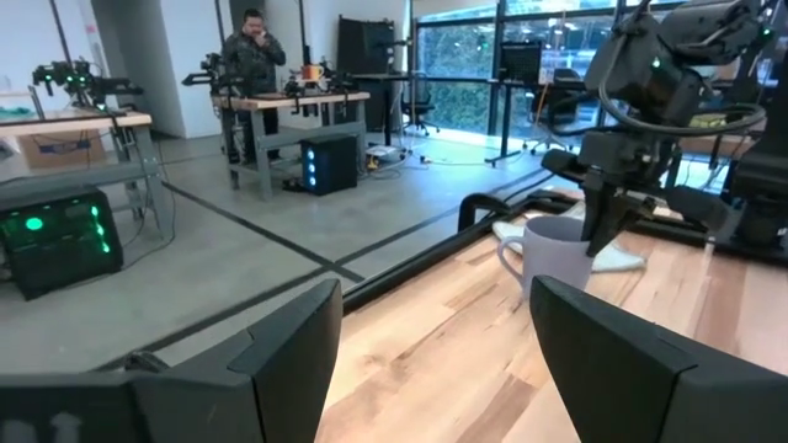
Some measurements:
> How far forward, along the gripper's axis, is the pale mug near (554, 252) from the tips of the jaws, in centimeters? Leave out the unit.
31.3
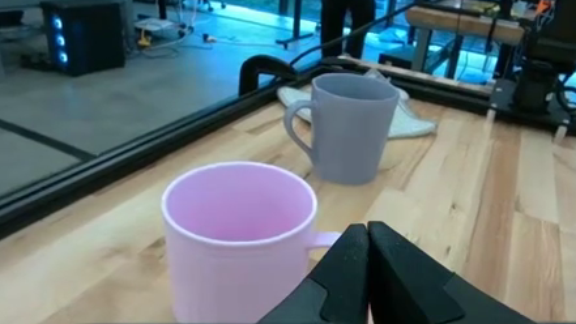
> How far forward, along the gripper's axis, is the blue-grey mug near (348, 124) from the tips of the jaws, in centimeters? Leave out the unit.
30.0
